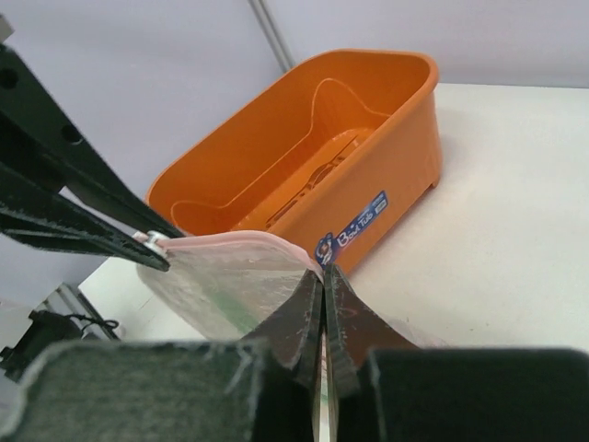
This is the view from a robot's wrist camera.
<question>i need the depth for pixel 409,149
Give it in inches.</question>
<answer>About 19 inches</answer>
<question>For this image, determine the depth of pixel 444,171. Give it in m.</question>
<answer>About 0.58 meters</answer>
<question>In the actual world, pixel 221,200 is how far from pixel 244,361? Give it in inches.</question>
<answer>About 25 inches</answer>
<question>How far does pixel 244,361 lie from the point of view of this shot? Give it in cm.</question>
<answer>About 3 centimeters</answer>
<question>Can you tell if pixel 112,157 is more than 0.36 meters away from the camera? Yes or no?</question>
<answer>Yes</answer>
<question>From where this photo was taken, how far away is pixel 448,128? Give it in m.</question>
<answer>About 0.65 meters</answer>
